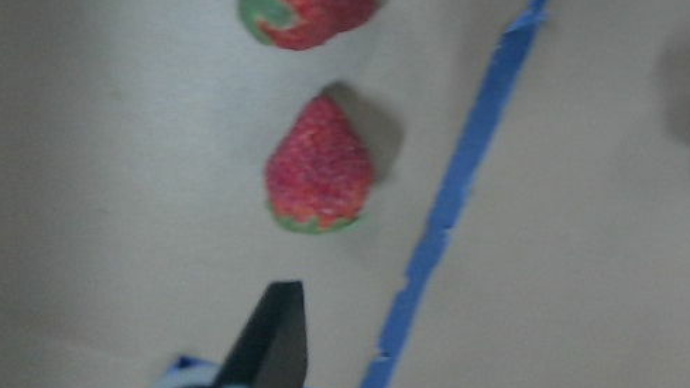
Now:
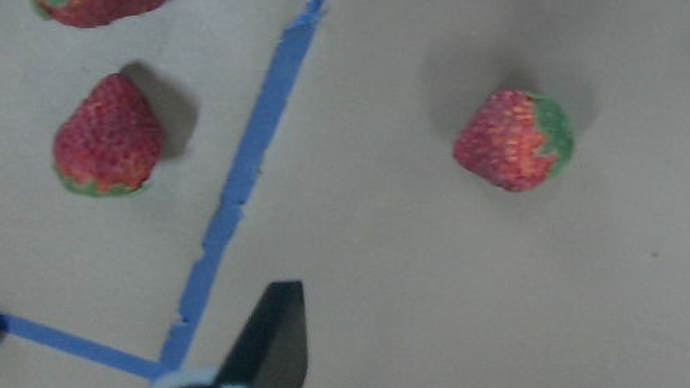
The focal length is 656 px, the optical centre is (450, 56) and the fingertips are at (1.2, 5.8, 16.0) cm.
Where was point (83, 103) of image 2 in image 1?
[293, 131]
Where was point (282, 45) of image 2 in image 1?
[499, 51]
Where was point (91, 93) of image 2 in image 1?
[298, 120]
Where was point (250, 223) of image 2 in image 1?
[457, 248]
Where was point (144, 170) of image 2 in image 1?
[359, 199]
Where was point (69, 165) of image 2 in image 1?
[288, 202]
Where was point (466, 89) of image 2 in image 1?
out of view
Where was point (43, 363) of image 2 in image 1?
out of view
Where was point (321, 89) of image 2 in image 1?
[541, 97]
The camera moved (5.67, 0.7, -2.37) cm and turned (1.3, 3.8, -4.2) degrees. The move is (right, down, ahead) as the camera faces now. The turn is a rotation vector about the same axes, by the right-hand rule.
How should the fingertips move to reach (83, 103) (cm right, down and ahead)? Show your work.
In image 1: (293, 131)
Lens distortion: small
With the camera's turn undone = (293, 131) rotated by (-1.3, -3.8, 4.2) degrees = (240, 134)
Shift in x = 240 - 83 = 157 px
Pixels from centre = 240 - 450 = -210 px
Depth = (focal length * move right - pixels from centre * move ahead) / shift = (656 * 5.67 - (-210) * (-2.37)) / 157 = (3719.52 - 497.7) / 157 = 3221.82 / 157 = 20.5 cm
Right of the camera = (x - centre x) * depth / focal length = (83 - 450) * 20.5 / 656 = -11.5 cm
Down from the camera = (y - centre y) * depth / focal length = (103 - 56) * 20.5 / 656 = 1.5 cm
From the fingertips = (right, down, depth) - fingertips = (-11.5, 1.5, 20.5) - (1.2, 5.8, 16.0) = (-12.7, -4.3, 4.5) cm
Between the fingers? no
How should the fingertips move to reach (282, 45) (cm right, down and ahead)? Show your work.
In image 1: (499, 51)
Lens distortion: small
With the camera's turn undone = (499, 51) rotated by (-1.3, -3.8, 4.2) degrees = (455, 68)
Shift in x = 455 - 282 = 173 px
Pixels from centre = 455 - 450 = 5 px
Depth = (focal length * move right - pixels from centre * move ahead) / shift = (656 * 5.67 - 5 * (-2.37)) / 173 = (3719.52 - (-11.85)) / 173 = 3731.37 / 173 = 21.6 cm
Right of the camera = (x - centre x) * depth / focal length = (282 - 450) * 21.6 / 656 = -5.5 cm
Down from the camera = (y - centre y) * depth / focal length = (45 - 56) * 21.6 / 656 = -0.4 cm
From the fingertips = (right, down, depth) - fingertips = (-5.5, -0.4, 21.6) - (1.2, 5.8, 16.0) = (-6.7, -6.2, 5.6) cm
Between the fingers? no
